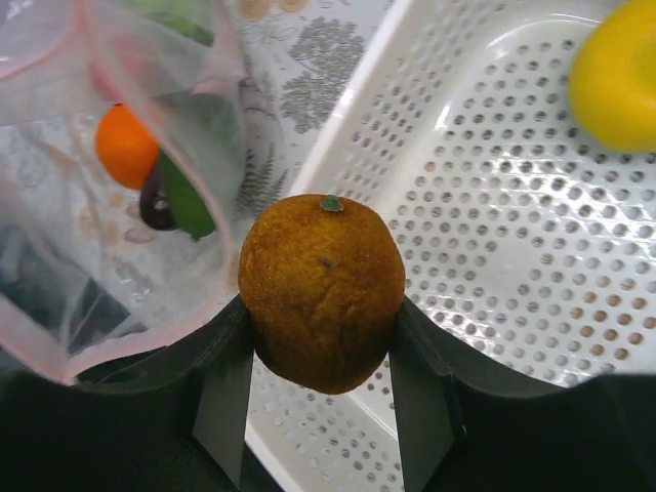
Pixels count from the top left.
(1) Which is horizontally closer to the image's right edge, the orange ball or the yellow lemon?
Solution: The yellow lemon.
(2) If the two objects switched spots, which would shift left in the camera's view, the orange ball or the brown kiwi?
Solution: The brown kiwi.
(3) Reading the picture like a line of English text, which of the brown kiwi or the yellow lemon would you reach last?
Solution: The yellow lemon.
(4) Taking image rows numbered from the bottom, is the row of the brown kiwi minus the row of the yellow lemon negative or positive?
Solution: Negative.
(5) If y grows downward from the top of the photo, does the brown kiwi have a smaller y than the yellow lemon?
Solution: No.
(6) If the brown kiwi were picked up and set down right beside the orange ball, would it have moved mostly away from the camera or toward the camera?
Solution: Away from the camera.
